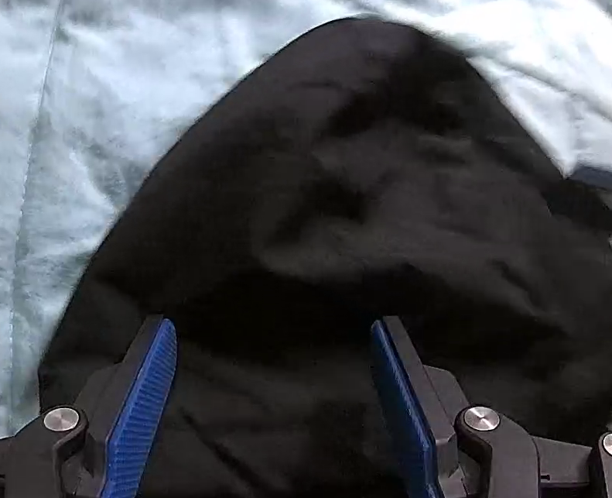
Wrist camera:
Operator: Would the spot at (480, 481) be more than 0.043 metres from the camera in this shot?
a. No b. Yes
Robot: b.
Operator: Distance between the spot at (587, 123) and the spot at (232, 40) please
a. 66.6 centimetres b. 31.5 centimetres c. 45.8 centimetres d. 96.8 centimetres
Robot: b.
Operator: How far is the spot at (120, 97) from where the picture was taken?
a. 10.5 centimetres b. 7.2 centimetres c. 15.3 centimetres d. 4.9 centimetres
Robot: c.
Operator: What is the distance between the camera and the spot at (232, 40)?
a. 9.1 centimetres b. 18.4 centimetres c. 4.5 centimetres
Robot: b.
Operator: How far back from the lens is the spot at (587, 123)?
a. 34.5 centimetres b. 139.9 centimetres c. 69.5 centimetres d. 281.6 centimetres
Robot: a.
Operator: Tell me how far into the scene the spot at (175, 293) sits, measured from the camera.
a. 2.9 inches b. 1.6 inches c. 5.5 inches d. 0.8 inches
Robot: c.
